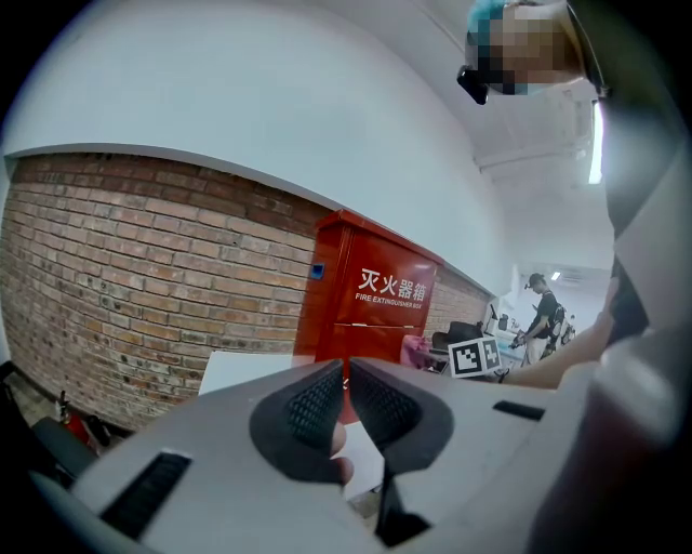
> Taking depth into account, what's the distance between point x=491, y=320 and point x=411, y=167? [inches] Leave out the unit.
121
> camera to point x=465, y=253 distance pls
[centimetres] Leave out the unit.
129
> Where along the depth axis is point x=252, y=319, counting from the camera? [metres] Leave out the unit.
0.61
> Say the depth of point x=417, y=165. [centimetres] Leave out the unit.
84
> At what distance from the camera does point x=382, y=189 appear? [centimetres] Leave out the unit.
71
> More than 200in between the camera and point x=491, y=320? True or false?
False.
